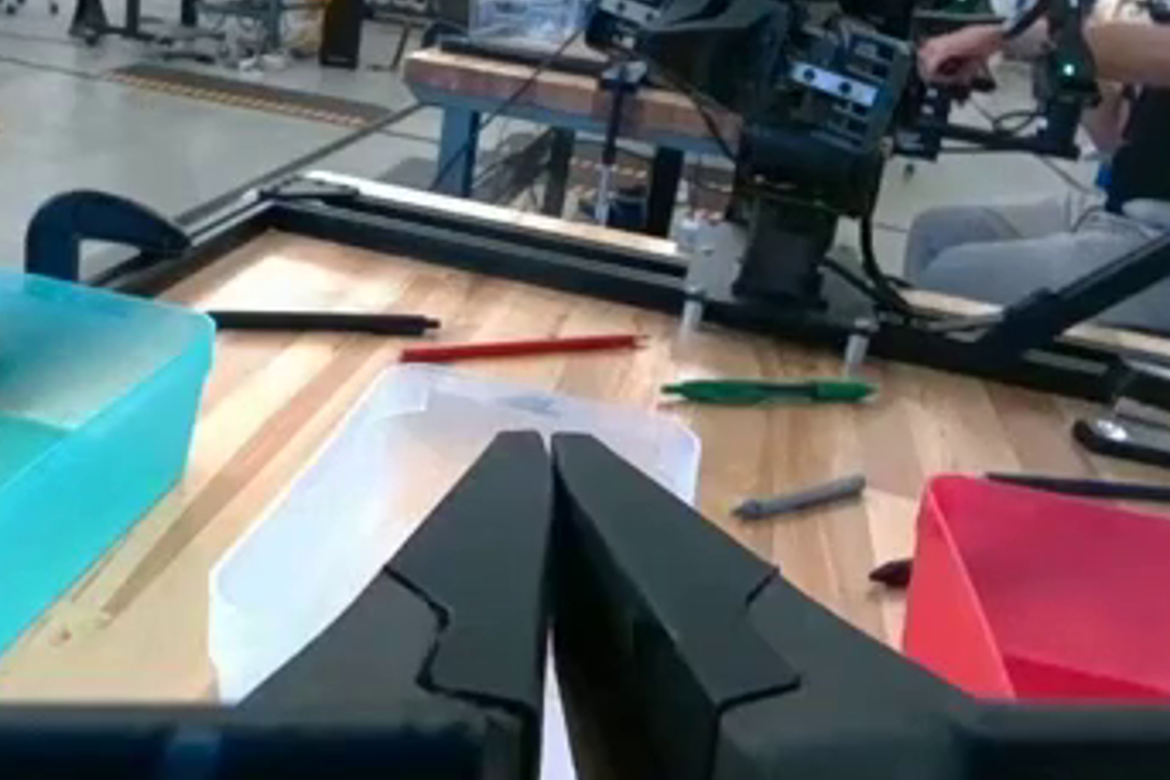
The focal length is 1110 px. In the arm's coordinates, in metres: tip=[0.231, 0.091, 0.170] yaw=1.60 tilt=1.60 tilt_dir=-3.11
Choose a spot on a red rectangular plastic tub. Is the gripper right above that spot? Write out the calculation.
Red rectangular plastic tub: pixel (1089, 600)
Spot straight below the gripper: below the image
Offset right in the image ≈ 0.254 m
Offset up in the image ≈ 0.272 m
Image right, in the arm's axes = (cos(yaw), sin(yaw)) = (cos(1.60), sin(1.60)) = (-0.029, 1.000)
Image up, in the arm's axes = (-sin(yaw), cos(yaw)) = (-1.000, -0.029)
Move = offset right × image right + offset up × image up = 0.254 × (-0.029, 1.000) + 0.272 × (-1.000, -0.029) = (-0.279, 0.246) m
Goal = tip + move = (0.231, 0.091) + (-0.279, 0.246) = (-0.048, 0.337) m
Length of the move = √((-0.279)² + 0.246²) = 0.372 m
Lined up (within 0.02 m)? 0.372 ≥ 0.02, so no
